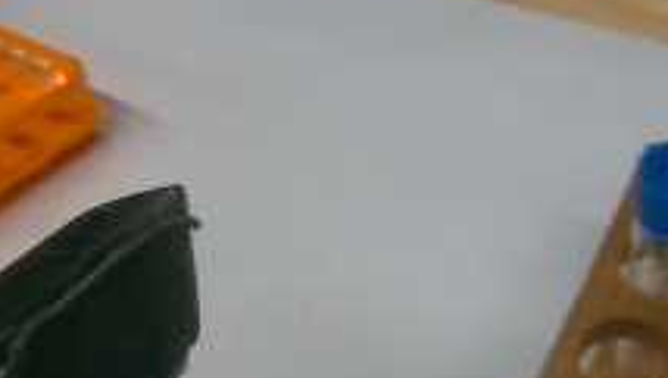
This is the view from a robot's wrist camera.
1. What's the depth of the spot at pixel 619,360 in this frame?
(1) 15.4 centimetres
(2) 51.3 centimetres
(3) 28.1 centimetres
1
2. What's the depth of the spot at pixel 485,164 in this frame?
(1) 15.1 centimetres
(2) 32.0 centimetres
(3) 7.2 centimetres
2
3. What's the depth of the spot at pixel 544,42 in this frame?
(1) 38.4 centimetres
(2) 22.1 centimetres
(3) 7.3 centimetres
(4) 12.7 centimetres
1
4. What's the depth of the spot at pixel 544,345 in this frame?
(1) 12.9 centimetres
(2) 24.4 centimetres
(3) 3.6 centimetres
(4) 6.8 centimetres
2
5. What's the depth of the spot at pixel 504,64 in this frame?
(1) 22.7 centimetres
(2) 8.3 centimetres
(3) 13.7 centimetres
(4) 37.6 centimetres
4
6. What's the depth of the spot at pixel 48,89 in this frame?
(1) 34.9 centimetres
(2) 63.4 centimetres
1
